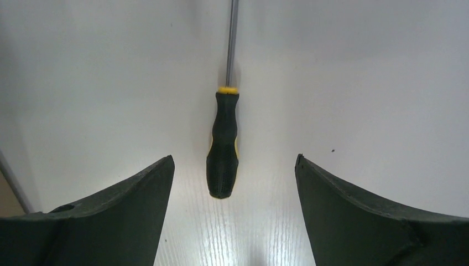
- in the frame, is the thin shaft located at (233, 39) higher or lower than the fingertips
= higher
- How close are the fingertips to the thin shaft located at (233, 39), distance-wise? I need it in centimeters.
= 10.5
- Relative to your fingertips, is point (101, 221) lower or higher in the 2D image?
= lower
